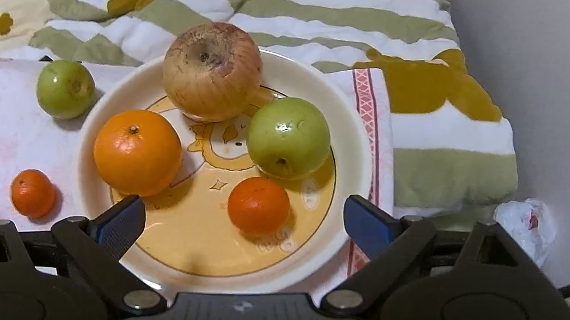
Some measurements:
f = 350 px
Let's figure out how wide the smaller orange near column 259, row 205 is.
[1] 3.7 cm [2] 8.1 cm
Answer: [1] 3.7 cm
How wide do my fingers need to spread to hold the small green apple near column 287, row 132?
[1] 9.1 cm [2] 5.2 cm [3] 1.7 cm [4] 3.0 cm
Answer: [2] 5.2 cm
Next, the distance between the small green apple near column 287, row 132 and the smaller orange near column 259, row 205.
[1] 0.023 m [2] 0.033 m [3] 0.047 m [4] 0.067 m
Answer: [3] 0.047 m
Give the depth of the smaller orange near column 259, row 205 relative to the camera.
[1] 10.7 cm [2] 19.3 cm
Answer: [2] 19.3 cm
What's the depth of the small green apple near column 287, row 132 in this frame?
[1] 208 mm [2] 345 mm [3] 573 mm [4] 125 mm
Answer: [1] 208 mm
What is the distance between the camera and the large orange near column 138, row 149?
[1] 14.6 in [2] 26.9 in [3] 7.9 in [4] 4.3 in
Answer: [3] 7.9 in
